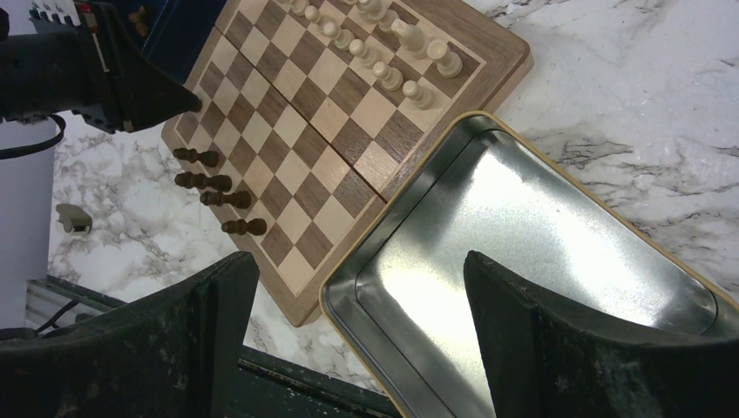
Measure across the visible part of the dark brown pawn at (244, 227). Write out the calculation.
Physical size: about 4.1 cm
Edges: (222, 227), (266, 227)
Apparent size = 266 - 222 = 44 px
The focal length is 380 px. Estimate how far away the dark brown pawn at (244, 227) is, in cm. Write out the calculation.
Depth = focal length * physical size / apparent size = 380 * 4.1 / 44 = 35.4 cm
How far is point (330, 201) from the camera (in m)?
0.316
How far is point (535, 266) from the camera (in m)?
0.258
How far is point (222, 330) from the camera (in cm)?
11.6
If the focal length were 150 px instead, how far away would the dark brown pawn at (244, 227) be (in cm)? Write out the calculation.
Depth = focal length * physical size / apparent size = 150 * 4.1 / 44 = 14.0 cm
